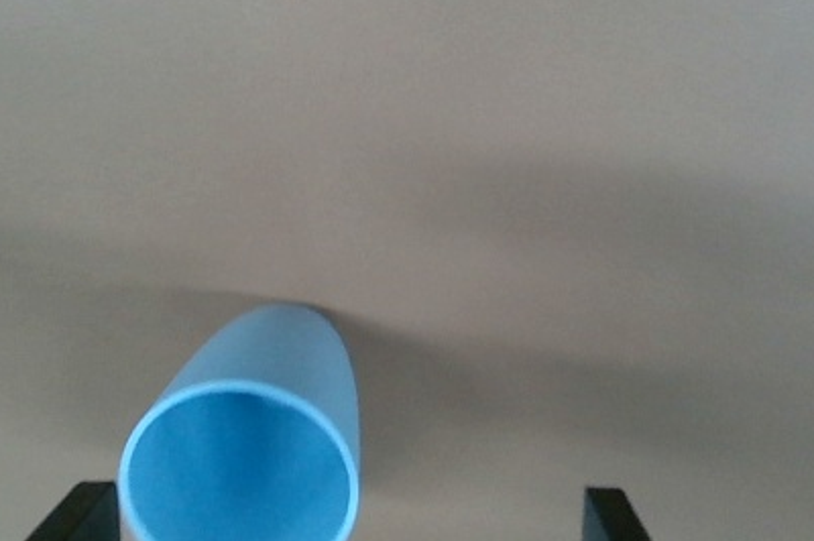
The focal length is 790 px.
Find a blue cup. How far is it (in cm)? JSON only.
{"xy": [239, 468], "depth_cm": 31.6}
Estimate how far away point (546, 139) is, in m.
0.331
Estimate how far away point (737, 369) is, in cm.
36.0
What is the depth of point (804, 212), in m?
0.340
